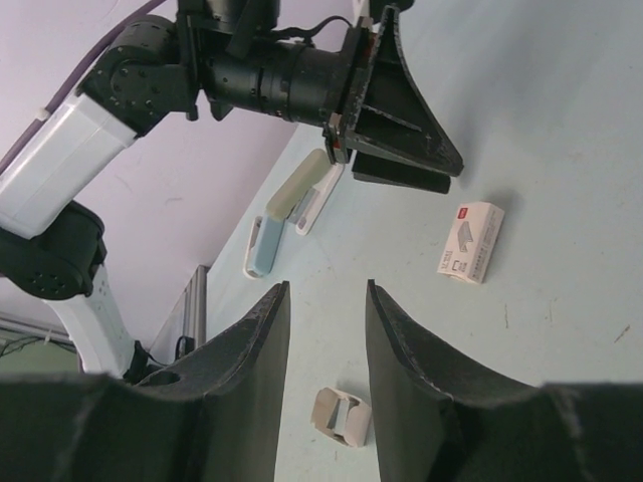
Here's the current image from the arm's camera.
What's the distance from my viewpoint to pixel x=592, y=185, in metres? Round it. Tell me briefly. From the lens, pixel x=592, y=185 is about 0.25 metres away.
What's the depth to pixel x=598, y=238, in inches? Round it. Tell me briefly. Pixel x=598, y=238 sits 9 inches from the camera.
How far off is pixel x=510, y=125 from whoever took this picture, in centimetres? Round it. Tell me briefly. Along the camera's viewing axis, pixel x=510, y=125 is 33 centimetres out.
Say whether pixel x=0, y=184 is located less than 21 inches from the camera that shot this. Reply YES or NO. YES
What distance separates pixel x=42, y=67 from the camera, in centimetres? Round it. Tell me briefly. Pixel x=42, y=67 sits 70 centimetres from the camera.
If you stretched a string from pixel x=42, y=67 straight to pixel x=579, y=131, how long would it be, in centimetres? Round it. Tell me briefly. Between pixel x=42, y=67 and pixel x=579, y=131, the distance is 78 centimetres.
